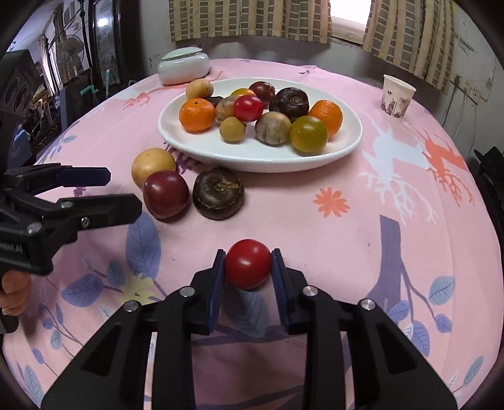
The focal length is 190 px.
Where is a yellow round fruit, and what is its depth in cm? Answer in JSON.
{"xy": [153, 166], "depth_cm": 15.6}
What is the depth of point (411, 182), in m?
0.173
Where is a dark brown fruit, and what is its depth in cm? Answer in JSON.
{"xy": [218, 193], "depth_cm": 14.6}
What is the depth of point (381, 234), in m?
0.139
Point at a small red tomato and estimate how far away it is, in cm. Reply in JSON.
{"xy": [248, 267], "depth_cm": 10.6}
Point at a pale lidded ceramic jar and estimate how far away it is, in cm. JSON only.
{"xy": [183, 67], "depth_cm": 35.5}
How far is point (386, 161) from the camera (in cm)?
19.8
